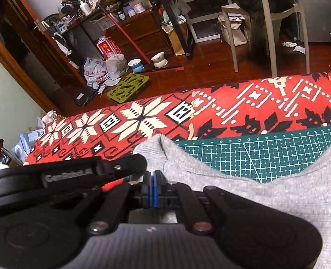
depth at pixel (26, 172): 68 millimeters
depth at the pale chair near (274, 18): 518 millimeters
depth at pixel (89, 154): 257 millimeters
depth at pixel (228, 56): 1165 millimeters
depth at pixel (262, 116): 184 millimeters
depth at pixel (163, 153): 178 millimeters
